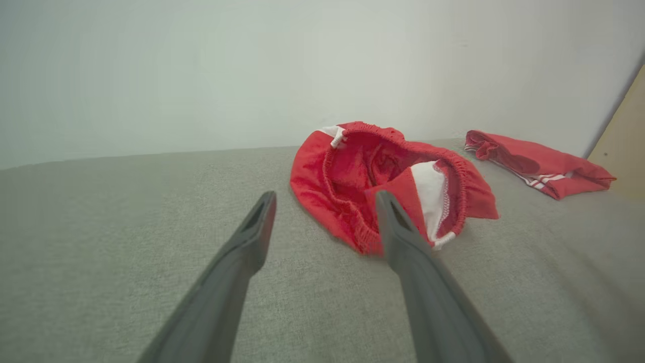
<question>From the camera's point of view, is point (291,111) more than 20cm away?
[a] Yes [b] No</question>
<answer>[a] Yes</answer>
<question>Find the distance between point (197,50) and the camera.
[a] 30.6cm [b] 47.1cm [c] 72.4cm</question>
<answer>[b] 47.1cm</answer>
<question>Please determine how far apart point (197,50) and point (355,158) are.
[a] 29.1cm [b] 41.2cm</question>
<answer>[b] 41.2cm</answer>
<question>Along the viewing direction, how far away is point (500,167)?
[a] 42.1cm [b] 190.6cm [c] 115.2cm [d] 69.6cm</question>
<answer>[a] 42.1cm</answer>
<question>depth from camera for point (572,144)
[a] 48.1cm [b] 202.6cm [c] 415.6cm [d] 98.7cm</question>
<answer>[d] 98.7cm</answer>
